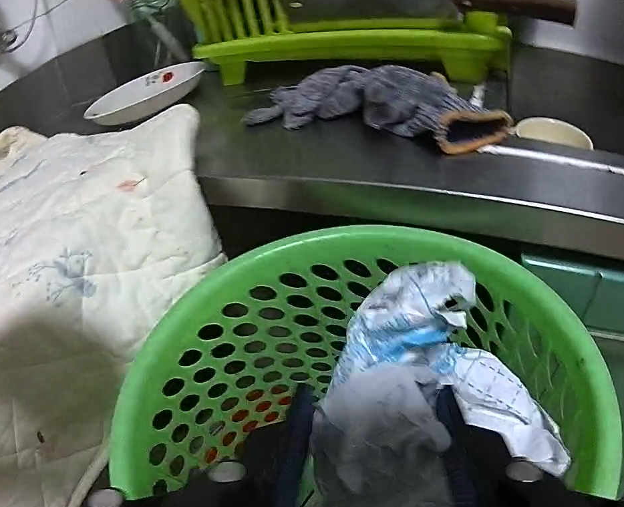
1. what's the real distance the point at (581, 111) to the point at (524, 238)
19.1 in.
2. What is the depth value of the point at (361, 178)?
10.9 in.
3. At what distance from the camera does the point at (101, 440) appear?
10.6 in.
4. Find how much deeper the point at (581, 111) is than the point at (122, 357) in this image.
10.1 in.
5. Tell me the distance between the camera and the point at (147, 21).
24.6 in.
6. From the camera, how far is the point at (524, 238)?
9.7 in.
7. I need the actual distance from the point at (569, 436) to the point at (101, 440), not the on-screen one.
12.7 in.
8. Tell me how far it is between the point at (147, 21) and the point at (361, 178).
24.2 in.
